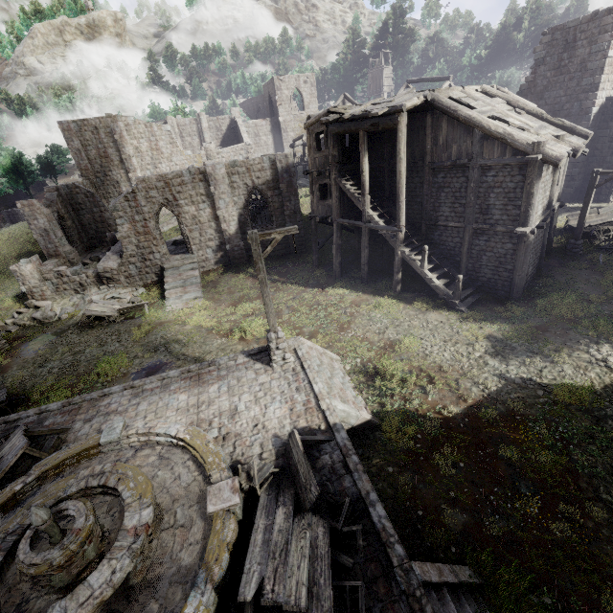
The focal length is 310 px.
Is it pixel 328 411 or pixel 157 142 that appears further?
pixel 157 142

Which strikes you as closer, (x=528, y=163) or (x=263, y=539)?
(x=263, y=539)

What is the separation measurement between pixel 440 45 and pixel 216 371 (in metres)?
82.1

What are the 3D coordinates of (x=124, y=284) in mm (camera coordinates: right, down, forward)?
(-13720, -1620, 23047)

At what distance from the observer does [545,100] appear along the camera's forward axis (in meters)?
22.0

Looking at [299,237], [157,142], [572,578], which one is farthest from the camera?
[157,142]

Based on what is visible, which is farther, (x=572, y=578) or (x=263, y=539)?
(x=572, y=578)

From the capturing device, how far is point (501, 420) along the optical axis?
31.7 ft

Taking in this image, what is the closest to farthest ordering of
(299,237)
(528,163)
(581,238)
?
(528,163) → (581,238) → (299,237)

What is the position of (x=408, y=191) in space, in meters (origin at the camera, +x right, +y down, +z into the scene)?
(5.76, -6.52, 17.31)

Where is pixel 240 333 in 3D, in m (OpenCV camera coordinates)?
(-3.42, 1.42, 15.98)

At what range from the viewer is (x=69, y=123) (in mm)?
33344

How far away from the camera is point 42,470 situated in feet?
24.8

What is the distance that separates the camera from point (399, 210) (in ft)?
51.3

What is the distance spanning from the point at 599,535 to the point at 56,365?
21.7m

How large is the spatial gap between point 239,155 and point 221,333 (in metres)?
31.4

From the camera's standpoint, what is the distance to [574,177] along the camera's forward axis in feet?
72.0

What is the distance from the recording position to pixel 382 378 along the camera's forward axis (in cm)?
1144

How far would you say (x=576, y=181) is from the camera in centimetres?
2211

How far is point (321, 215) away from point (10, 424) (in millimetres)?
17708

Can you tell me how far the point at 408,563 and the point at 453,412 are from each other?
553 centimetres

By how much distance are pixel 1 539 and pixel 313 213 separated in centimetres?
1948

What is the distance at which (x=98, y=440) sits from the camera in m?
8.16
